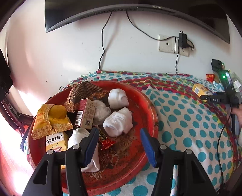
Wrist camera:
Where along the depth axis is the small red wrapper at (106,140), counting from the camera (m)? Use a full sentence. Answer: From the lens, the small red wrapper at (106,140) is about 0.165 meters away.
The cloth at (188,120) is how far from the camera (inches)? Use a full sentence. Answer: Looking through the camera, the cloth at (188,120) is about 7.9 inches away.
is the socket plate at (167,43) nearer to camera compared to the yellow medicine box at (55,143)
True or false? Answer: false
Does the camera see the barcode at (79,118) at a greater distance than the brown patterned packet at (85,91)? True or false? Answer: false
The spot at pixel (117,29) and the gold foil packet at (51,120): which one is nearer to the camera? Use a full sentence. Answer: Comparing the spot at pixel (117,29) with the gold foil packet at (51,120), the nearer to the camera is the gold foil packet at (51,120).
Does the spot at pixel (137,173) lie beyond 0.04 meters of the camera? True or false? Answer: true
